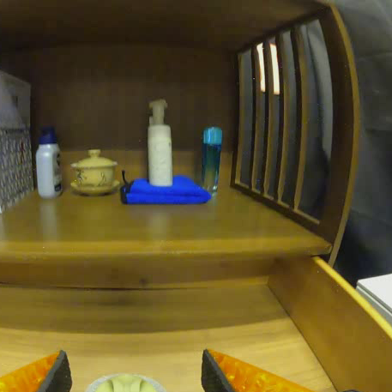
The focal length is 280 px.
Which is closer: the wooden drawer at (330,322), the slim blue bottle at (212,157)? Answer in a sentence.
Comparing how far the wooden drawer at (330,322) and the slim blue bottle at (212,157) are from the camera, the nearer is the wooden drawer.
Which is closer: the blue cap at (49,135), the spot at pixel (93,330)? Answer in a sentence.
Comparing how far the blue cap at (49,135) and the spot at pixel (93,330) are from the camera, the nearer is the spot at pixel (93,330).
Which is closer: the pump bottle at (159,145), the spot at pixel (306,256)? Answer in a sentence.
Comparing how far the pump bottle at (159,145) and the spot at pixel (306,256) are from the camera, the nearer is the spot at pixel (306,256).
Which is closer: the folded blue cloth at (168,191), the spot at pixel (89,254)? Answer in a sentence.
Comparing how far the folded blue cloth at (168,191) and the spot at pixel (89,254) are from the camera, the nearer is the spot at pixel (89,254).
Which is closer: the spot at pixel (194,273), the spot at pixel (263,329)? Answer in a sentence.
Comparing how far the spot at pixel (194,273) and the spot at pixel (263,329) are from the camera, the nearer is the spot at pixel (263,329).
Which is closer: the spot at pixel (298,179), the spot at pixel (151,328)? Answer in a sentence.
Comparing how far the spot at pixel (298,179) and the spot at pixel (151,328) are from the camera, the nearer is the spot at pixel (151,328).
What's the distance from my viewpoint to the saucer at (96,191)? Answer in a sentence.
The estimated depth of the saucer at (96,191) from the camera is 0.445 m.
